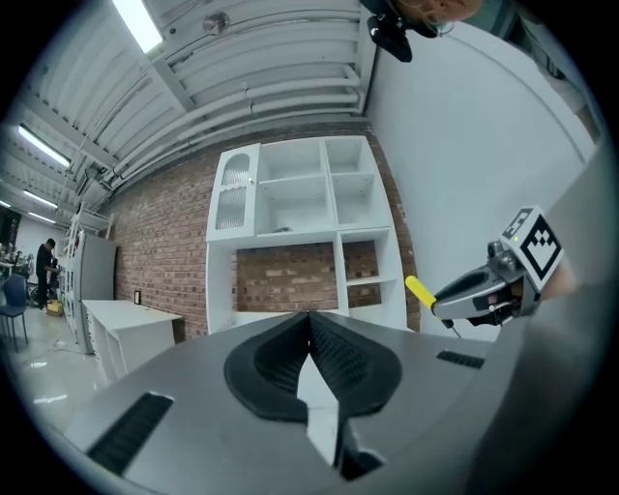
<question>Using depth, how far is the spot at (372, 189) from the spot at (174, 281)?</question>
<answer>1.746 metres.</answer>
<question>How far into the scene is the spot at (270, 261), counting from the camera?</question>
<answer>1.005 metres.</answer>
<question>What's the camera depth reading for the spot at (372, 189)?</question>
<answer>0.828 metres.</answer>
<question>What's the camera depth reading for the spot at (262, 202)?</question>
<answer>0.849 metres.</answer>
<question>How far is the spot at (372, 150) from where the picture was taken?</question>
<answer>1.175 metres.</answer>
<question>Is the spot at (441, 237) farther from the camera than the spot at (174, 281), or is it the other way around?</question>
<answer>The spot at (174, 281).</answer>
